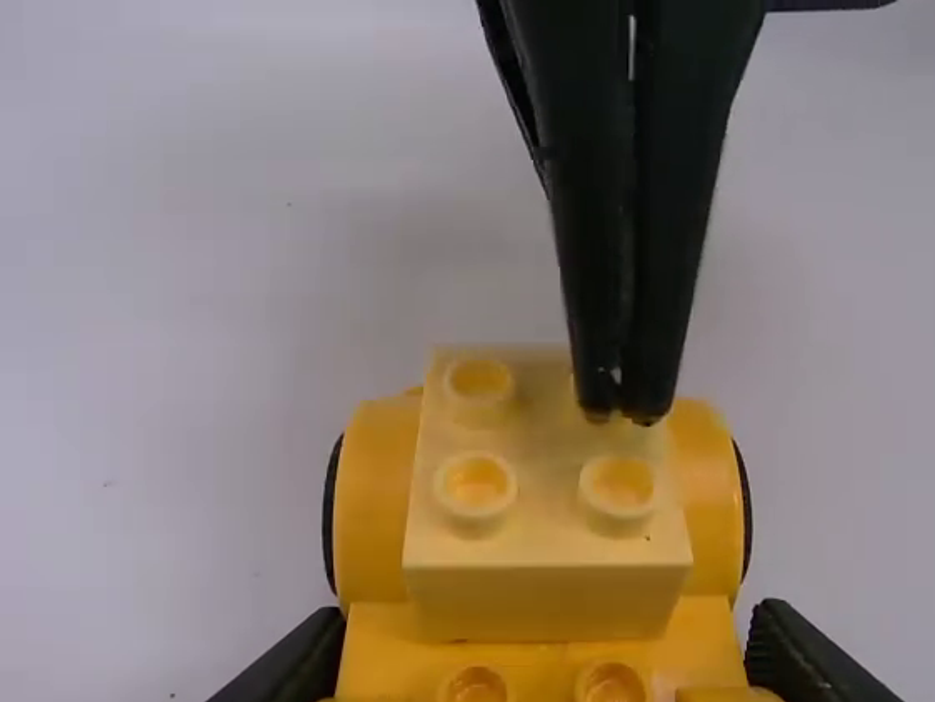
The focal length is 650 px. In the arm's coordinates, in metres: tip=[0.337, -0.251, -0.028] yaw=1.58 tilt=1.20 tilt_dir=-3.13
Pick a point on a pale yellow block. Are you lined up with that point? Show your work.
Pale yellow block: pixel (544, 576)
Spot straight below the gripper: (551, 642)
Gap right in the picture ≈ 0.000 m
Gap up in the picture ≈ -0.005 m (measured parallel to the ground, though from here the point appears above the landing spot)
Picture right, in the arm's axes = (cos(yaw), sin(yaw)) = (cos(1.58), sin(1.58)) = (-0.009, 1.000)
Picture up, in the arm's axes = (-sin(yaw), cos(yaw)) = (-1.000, -0.009)
Move = gap right × picture right + gap up × picture up = 0.000 × (-0.009, 1.000) + (-0.005) × (-1.000, -0.009) = (0.005, 0.000) m
Goal = tip + move = (0.337, -0.251) + (0.005, 0.000) = (0.342, -0.251) m
Distance to move = √(0.005² + 0.000²) = 0.005 m
Lined up (within 0.02 m)? 0.005 < 0.02, so yes
